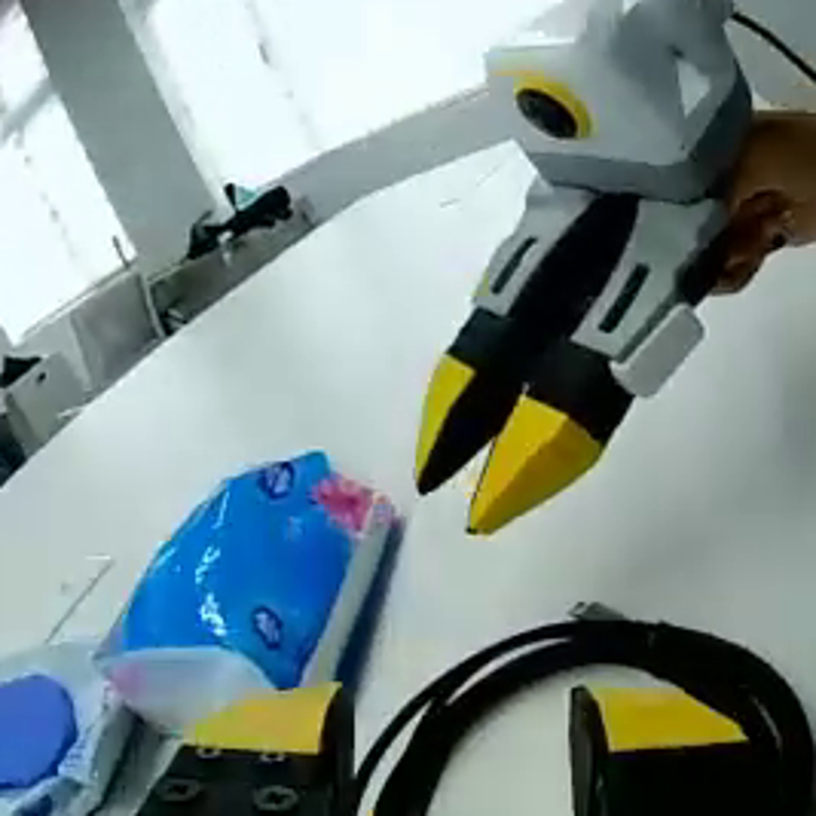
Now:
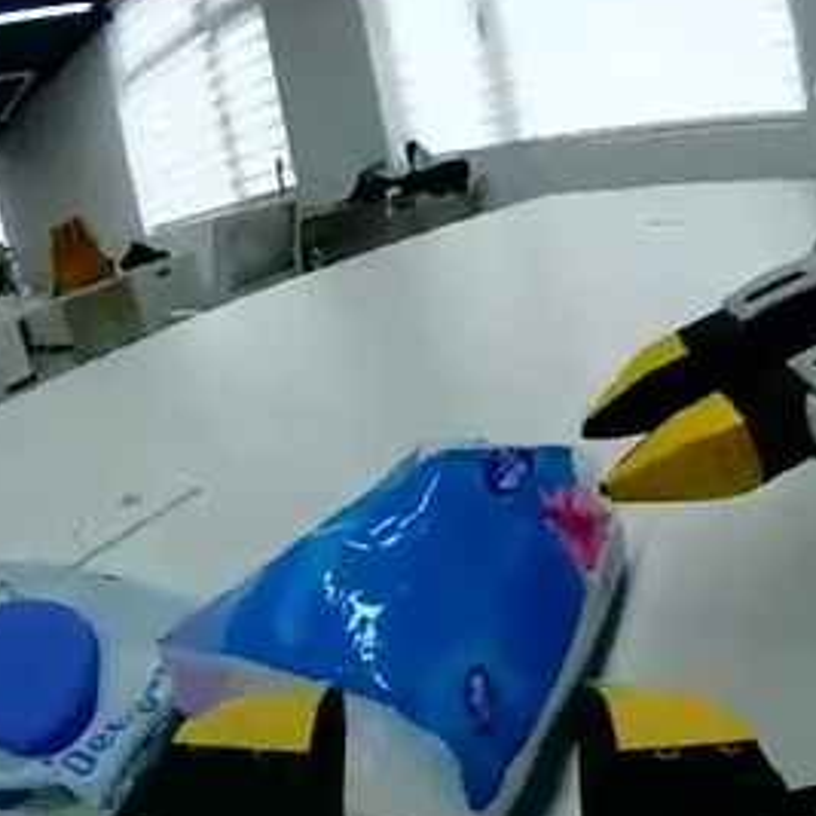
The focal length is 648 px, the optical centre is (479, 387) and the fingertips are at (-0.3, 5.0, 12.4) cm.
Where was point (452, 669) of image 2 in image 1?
[243, 611]
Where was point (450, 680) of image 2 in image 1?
[242, 617]
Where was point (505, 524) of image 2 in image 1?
[286, 514]
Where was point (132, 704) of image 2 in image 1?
[96, 716]
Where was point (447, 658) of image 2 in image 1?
[249, 606]
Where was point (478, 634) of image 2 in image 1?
[269, 588]
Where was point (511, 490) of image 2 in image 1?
[285, 493]
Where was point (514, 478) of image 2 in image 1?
[283, 484]
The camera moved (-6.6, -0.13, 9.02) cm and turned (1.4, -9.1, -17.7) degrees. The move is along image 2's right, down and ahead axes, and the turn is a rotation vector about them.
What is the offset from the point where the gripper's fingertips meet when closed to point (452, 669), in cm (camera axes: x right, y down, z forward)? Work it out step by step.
Match in image 1: (243, 611)
Lens distortion: too large to triangulate
Depth by eye ~ 14.3 cm
Right of the camera ~ -0.6 cm
Down from the camera ~ 6.7 cm
Offset = (right, down, depth) - fingertips = (-0.6, 6.7, 14.3) - (-0.3, 5.0, 12.4) = (-0.3, 1.7, 1.9) cm
Between the fingers? no
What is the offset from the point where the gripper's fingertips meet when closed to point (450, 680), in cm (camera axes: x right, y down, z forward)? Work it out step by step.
Match in image 1: (242, 617)
Lens distortion: too large to triangulate
Depth by eye ~ 14.0 cm
Right of the camera ~ -0.7 cm
Down from the camera ~ 6.8 cm
Offset = (right, down, depth) - fingertips = (-0.7, 6.8, 14.0) - (-0.3, 5.0, 12.4) = (-0.4, 1.8, 1.6) cm
Between the fingers? no
